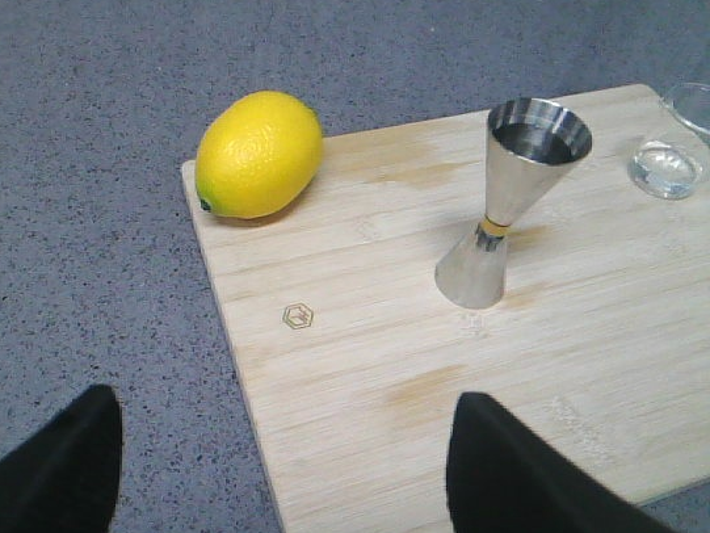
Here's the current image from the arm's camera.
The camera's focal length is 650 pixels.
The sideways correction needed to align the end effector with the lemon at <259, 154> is 0.5 inches to the left.
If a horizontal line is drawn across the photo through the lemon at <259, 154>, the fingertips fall below it.
